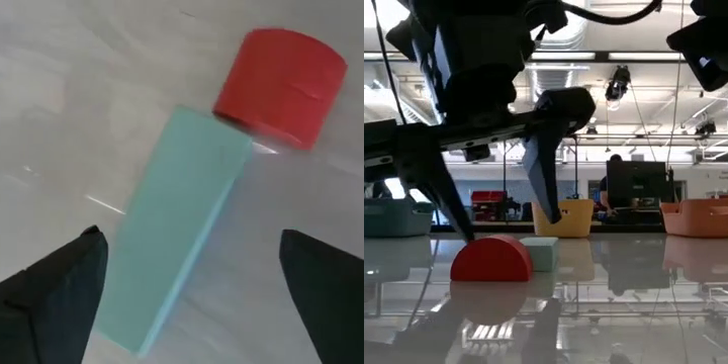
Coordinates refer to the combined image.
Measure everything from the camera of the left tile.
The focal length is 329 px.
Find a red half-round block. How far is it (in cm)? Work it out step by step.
Location: (282, 74)
Opposite edges: (232, 67), (328, 111)
Apparent span = √((328 - 232)² + (111 - 67)²) = 106 px
True span ≈ 3.5 cm
Distance from the camera = focal length × true span / apparent span = 329 × 3.5 / 106 = 10.9 cm
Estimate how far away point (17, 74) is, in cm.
15.2
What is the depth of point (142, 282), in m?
0.119
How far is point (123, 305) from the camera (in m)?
0.121
